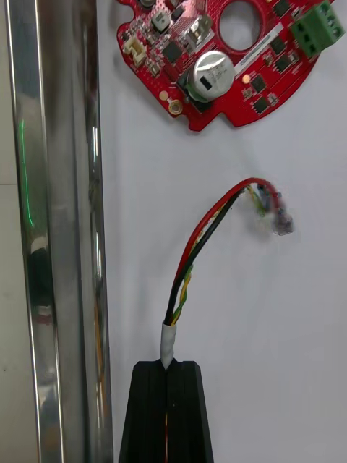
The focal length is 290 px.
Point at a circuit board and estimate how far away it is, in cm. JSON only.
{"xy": [162, 45], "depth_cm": 11.2}
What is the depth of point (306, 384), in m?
0.156
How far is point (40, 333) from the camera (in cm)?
11.4
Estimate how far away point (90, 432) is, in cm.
14.2
